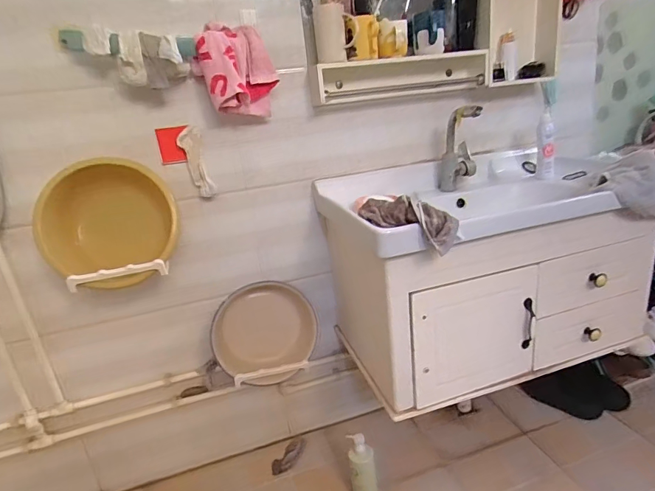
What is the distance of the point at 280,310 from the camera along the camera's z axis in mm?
1213

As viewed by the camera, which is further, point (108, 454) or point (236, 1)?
point (108, 454)

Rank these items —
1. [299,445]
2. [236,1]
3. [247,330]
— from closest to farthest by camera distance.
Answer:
[236,1] < [247,330] < [299,445]

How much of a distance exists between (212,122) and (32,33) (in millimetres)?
417

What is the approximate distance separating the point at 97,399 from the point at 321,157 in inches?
37.96

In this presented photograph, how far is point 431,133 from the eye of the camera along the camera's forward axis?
4.113 ft

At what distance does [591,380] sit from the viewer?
1446mm

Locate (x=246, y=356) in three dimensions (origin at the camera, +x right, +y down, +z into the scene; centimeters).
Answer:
(-23.7, 32.6, 121.6)

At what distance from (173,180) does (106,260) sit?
0.852 feet

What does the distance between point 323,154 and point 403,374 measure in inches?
25.37

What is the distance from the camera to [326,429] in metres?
1.482

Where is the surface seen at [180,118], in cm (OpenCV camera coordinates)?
(-37.6, -32.5, 106.1)

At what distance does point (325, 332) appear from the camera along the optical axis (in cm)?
137.5

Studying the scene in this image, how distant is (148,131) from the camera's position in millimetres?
1053

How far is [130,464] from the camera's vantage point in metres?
1.340

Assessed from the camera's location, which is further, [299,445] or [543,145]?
[299,445]

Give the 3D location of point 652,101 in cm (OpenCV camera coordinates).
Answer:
(109.8, -48.7, 137.6)

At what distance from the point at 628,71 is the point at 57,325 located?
6.413 feet

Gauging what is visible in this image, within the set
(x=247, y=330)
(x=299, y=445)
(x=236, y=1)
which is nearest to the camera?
(x=236, y=1)

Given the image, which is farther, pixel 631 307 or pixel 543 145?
pixel 543 145

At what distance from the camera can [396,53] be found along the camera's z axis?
1.079 m

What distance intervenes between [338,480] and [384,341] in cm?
59.1

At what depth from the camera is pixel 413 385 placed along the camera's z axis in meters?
0.950
